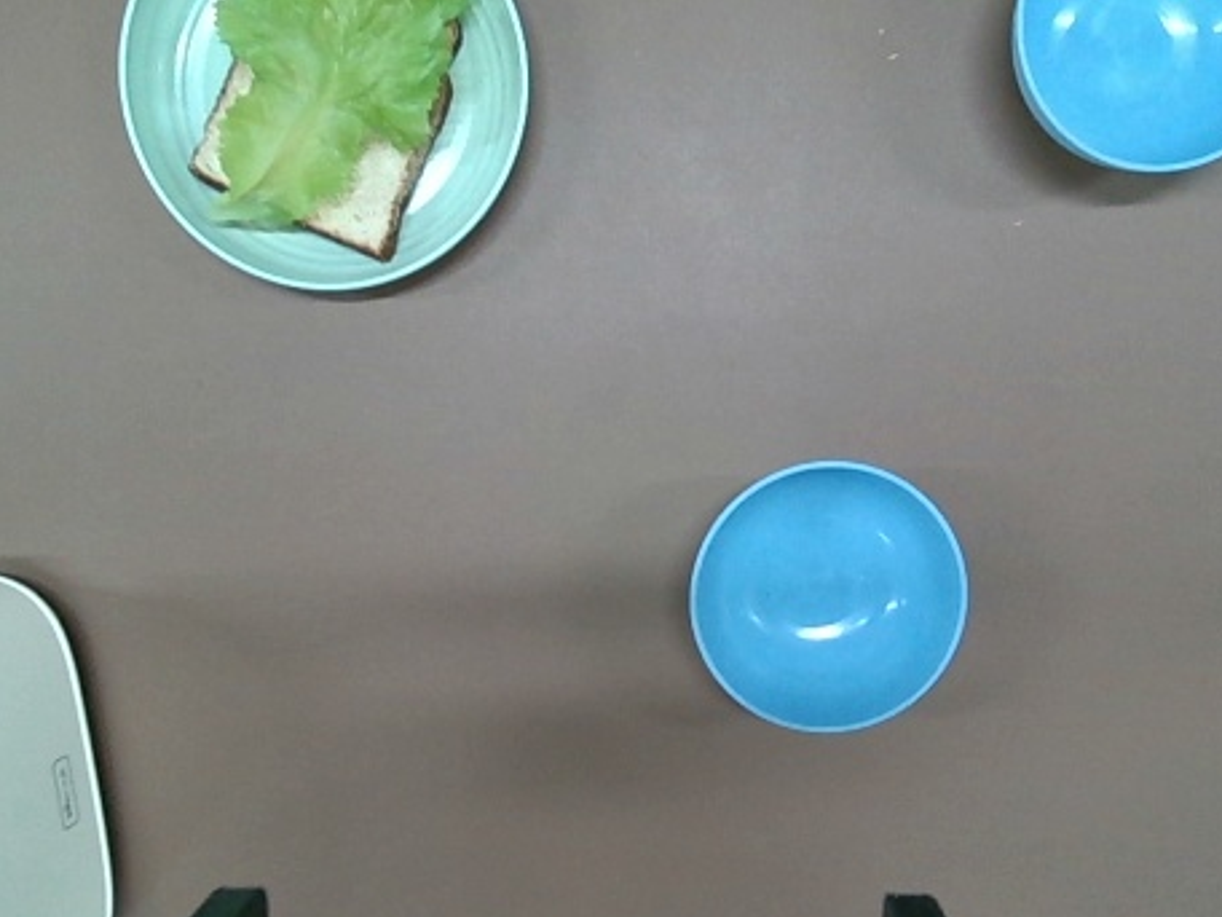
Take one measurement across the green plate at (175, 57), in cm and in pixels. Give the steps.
Real size ≈ 19.7 cm
Edge pixels: (119, 80), (526, 80)
Apparent size = 526 − 119 = 407 px
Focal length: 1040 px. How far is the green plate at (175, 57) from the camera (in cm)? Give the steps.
Distance = focal length × real size ÷ apparent size = 1040 × 19.7 ÷ 407 = 50.3 cm
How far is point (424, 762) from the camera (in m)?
0.574
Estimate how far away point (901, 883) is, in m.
0.579
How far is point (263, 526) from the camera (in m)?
0.555
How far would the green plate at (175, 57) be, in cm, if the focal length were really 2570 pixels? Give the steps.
Distance = focal length × real size ÷ apparent size = 2570 × 19.7 ÷ 407 = 124.4 cm
